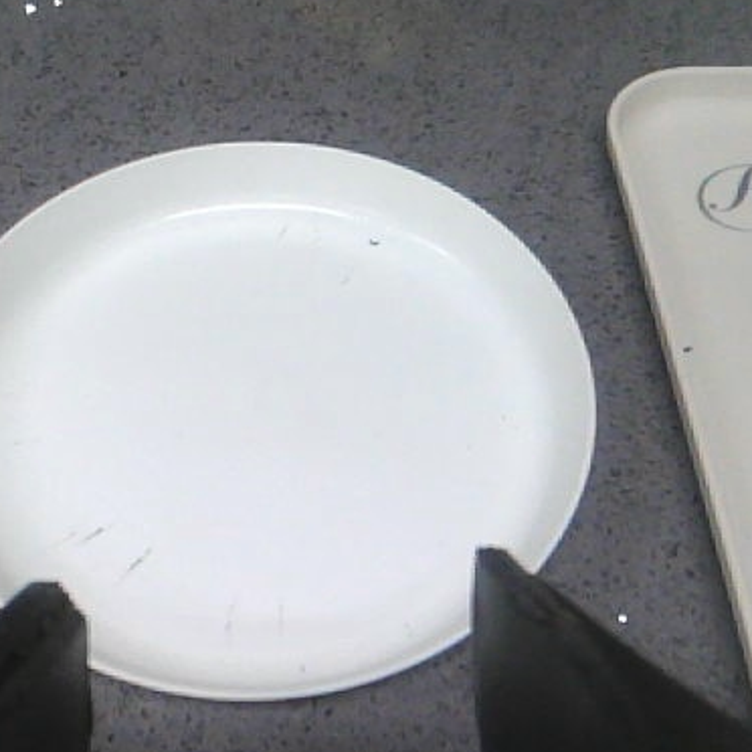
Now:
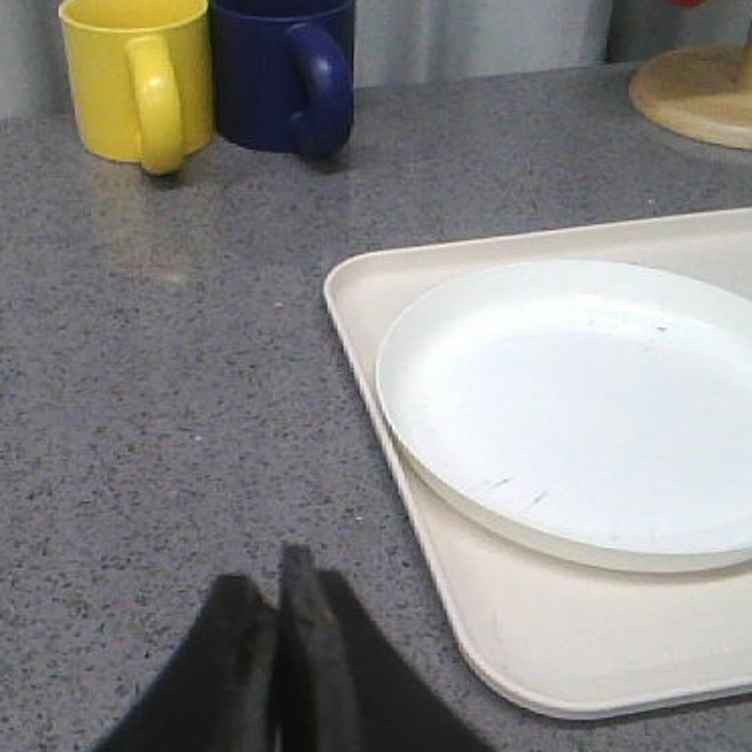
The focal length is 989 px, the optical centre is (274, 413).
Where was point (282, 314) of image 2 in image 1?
[539, 144]
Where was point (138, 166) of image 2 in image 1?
out of view
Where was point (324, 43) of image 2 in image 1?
out of view
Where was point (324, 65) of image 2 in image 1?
out of view
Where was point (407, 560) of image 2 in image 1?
[693, 572]
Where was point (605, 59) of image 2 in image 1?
out of view
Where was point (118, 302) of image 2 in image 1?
[318, 98]
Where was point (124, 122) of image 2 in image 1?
out of view
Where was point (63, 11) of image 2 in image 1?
out of view
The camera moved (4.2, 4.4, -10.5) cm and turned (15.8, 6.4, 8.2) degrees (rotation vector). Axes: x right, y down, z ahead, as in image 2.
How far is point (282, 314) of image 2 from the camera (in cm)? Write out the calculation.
In image 1: (539, 144)
Lens distortion: small
Corrected for the turn = (539, 144) rotated by (-15.8, -6.4, -8.2) degrees = (396, 400)
Shift in x = 396 - 282 = 114 px
Pixels from centre = 396 - 274 = 122 px
Depth = (focal length * move right - pixels from centre * move ahead) / shift = (989 * 4.2 - 122 * (-10.5)) / 114 = (4153.8 - (-1281)) / 114 = 5434.8 / 114 = 47.7 cm
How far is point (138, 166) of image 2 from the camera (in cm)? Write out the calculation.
In image 1: out of view, so can't triangulate
Depth ≈ 60.6 cm
